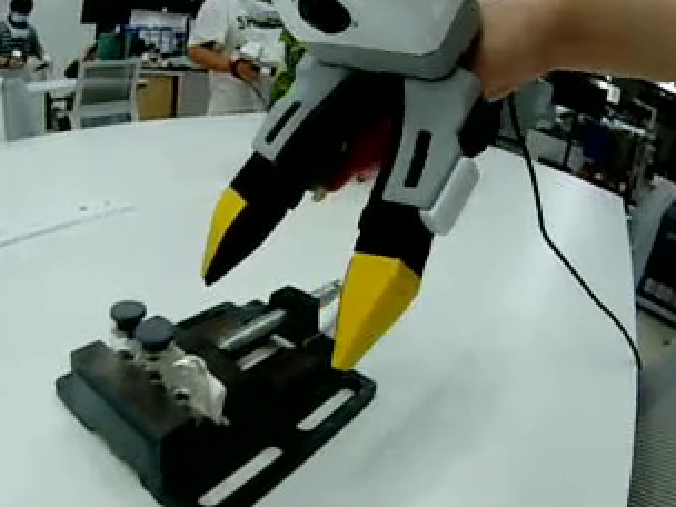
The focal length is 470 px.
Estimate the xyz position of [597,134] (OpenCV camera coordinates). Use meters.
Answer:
(2.755, -1.339, 4.342)

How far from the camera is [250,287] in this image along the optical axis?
0.391 m

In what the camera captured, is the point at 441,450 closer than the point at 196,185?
Yes

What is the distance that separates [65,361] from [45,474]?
9.6 centimetres

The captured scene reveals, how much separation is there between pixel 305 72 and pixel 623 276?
65.5 cm

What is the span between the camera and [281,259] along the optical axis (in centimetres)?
45.5

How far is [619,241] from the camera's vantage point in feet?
2.923

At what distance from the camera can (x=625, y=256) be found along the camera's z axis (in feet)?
2.569

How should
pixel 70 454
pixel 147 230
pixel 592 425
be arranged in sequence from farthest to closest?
pixel 147 230
pixel 592 425
pixel 70 454

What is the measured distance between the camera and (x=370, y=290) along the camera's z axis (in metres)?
0.161

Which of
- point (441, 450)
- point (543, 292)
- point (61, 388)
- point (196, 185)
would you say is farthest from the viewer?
point (196, 185)

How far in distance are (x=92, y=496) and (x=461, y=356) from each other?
0.901ft

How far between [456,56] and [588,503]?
0.819 ft

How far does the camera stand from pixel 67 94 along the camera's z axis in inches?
124.05

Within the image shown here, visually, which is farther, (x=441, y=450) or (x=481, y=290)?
(x=481, y=290)

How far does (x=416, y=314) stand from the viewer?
40.0cm

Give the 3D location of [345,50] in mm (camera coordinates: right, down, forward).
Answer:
(6, -89, 194)

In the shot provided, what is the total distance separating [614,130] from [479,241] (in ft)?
15.589

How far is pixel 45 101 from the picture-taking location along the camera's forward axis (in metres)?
3.065

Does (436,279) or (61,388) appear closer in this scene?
(61,388)

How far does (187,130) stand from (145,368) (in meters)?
1.003

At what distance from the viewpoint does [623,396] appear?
0.343m

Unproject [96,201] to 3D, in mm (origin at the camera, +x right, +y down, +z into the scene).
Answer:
(-300, -76, 540)
